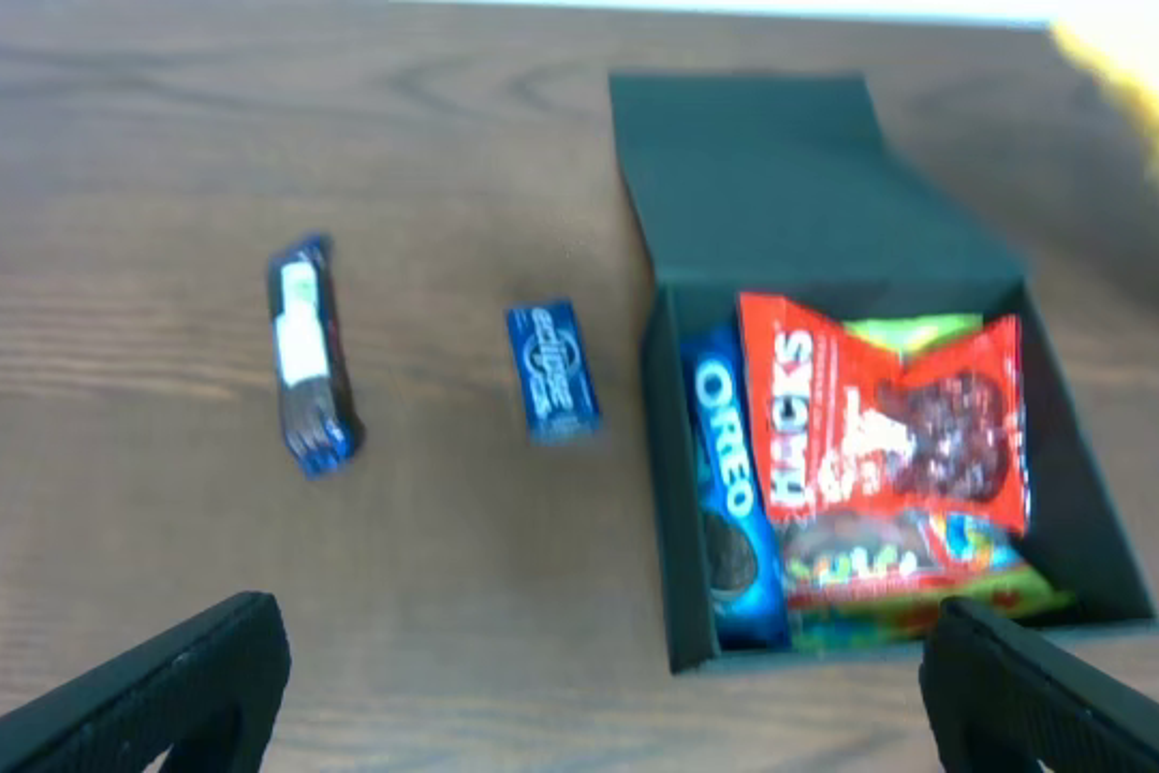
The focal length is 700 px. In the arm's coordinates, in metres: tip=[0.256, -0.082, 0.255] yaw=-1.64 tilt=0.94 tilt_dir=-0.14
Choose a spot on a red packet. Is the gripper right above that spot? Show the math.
Red packet: at (887, 436)
Spot straight below the gripper: (546, 714)
Offset right in the picture ≈ 0.165 m
Offset up in the picture ≈ 0.126 m
Picture right, in the arm's axes = (cos(yaw), sin(yaw)) = (cos(-1.64), sin(-1.64)) = (-0.069, -0.998)
Picture up, in the arm's axes = (-sin(yaw), cos(yaw)) = (0.998, -0.069)
Move = offset right * picture right + offset up * picture up = 0.165 * (-0.069, -0.998) + 0.126 * (0.998, -0.069) = (0.114, -0.173) m
New position = tip + move = (0.256, -0.082) + (0.114, -0.173) = (0.370, -0.255) m
Distance to move = sqrt(0.114^2 + (-0.173)^2) = 0.207 m
Lined up (within 0.02 m)? 0.207 >= 0.02, so no
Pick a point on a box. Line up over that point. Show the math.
Box: at (782, 207)
Spot straight below the gripper: (546, 714)
Offset right in the picture ≈ 0.128 m
Offset up in the picture ≈ 0.273 m
Picture right, in the arm's axes = (cos(yaw), sin(yaw)) = (cos(-1.64), sin(-1.64)) = (-0.069, -0.998)
Picture up, in the arm's axes = (-sin(yaw), cos(yaw)) = (0.998, -0.069)
Move = offset right * picture right + offset up * picture up = 0.128 * (-0.069, -0.998) + 0.273 * (0.998, -0.069) = (0.264, -0.147) m
New position = tip + move = (0.256, -0.082) + (0.264, -0.147) = (0.520, -0.229) m
Distance to move = sqrt(0.264^2 + (-0.147)^2) = 0.302 m
Already lined up (within 0.02 m)? 0.302 >= 0.02, so no
